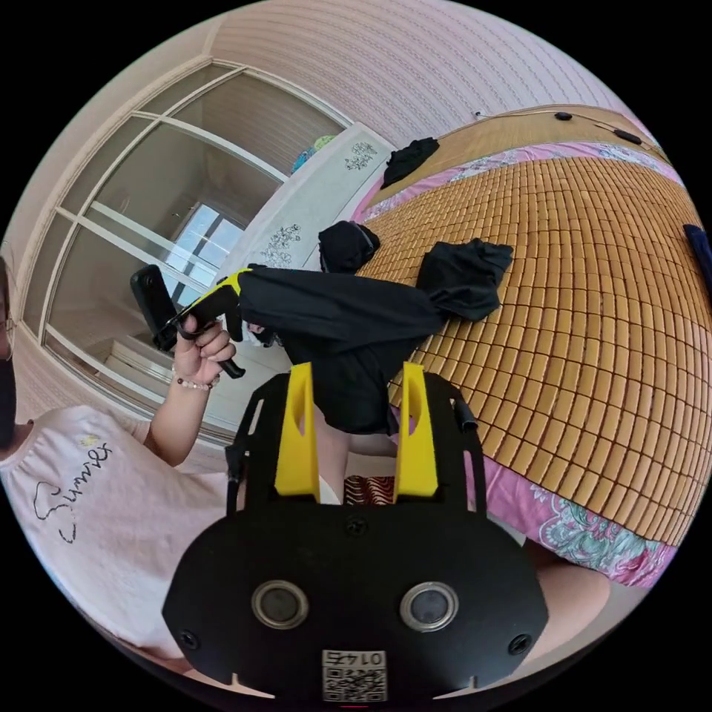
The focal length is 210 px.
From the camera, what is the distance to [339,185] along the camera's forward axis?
3.716ft

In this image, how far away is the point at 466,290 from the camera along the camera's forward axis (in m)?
0.298

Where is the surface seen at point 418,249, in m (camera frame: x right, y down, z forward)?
(0.177, -0.330, 0.540)

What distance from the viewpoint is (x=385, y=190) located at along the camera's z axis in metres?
1.087

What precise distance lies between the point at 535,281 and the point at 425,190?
735 mm

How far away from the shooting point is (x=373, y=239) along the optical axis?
2.443 feet

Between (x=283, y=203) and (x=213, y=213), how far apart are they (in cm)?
59.0

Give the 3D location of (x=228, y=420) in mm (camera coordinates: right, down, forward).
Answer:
(-915, 404, 1273)

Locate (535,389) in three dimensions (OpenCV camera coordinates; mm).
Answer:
(232, 34, 213)

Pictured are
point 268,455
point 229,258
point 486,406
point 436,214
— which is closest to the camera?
point 268,455

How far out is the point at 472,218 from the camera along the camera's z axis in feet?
1.380

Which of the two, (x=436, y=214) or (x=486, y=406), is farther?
(x=436, y=214)

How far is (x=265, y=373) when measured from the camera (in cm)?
136.1

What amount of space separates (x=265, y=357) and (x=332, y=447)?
3.560ft

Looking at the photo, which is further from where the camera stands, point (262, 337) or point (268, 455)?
point (262, 337)

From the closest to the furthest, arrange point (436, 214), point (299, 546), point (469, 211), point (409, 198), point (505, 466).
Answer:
point (299, 546) → point (505, 466) → point (469, 211) → point (436, 214) → point (409, 198)

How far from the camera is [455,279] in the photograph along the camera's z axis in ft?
1.173

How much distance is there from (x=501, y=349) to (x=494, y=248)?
219 mm

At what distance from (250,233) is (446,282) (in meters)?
1.200

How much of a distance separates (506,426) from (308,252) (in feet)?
4.352

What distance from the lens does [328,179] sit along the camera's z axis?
1.094 meters

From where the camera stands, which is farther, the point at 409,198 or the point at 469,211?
the point at 409,198

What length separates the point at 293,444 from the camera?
72mm
